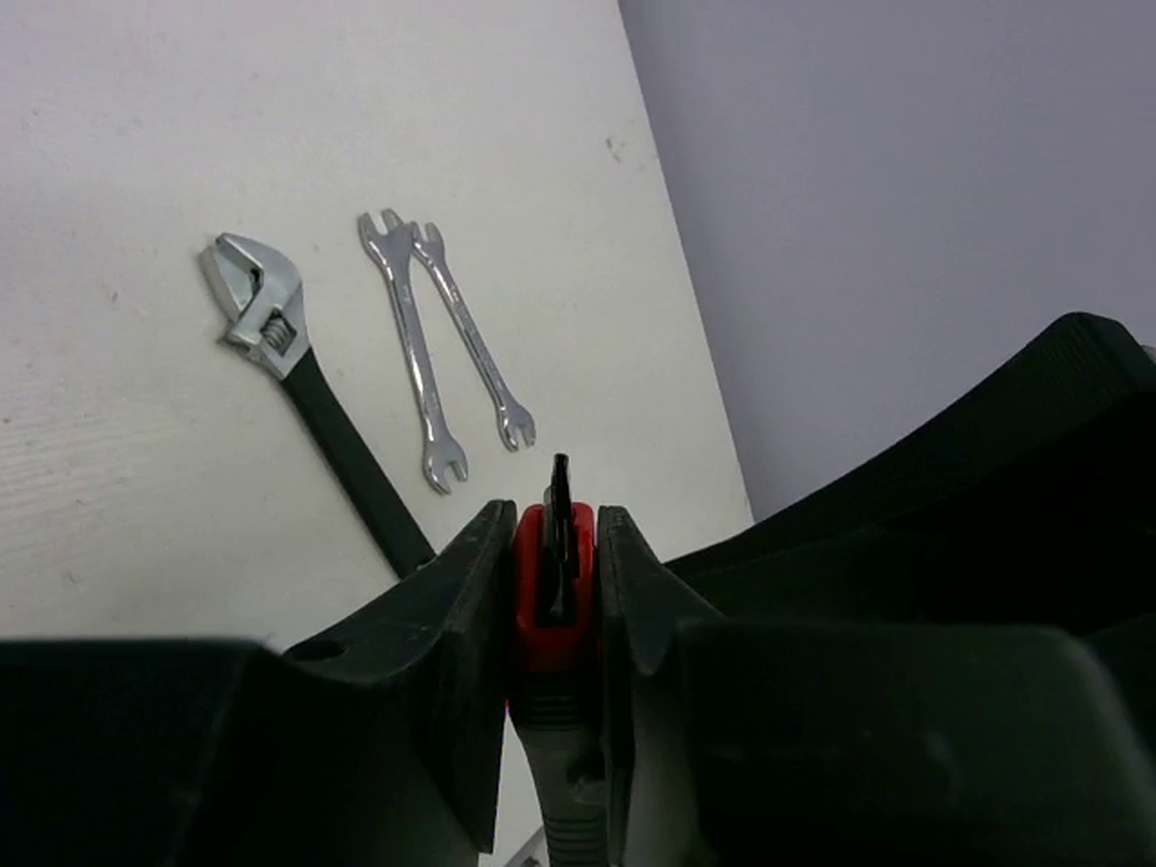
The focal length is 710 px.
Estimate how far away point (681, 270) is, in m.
0.712
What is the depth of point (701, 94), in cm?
72.7
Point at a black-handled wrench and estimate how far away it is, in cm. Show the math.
Pixel: (259, 289)
Opposite edges: (226, 233), (374, 540)
Size in pixels = sqrt((374 - 226)^2 + (540 - 233)^2) = 341 px
Real size ≈ 15.1 cm
Depth = focal length * real size / size in pixels = 710 * 15.1 / 341 = 31.4 cm
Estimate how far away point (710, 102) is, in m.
0.723
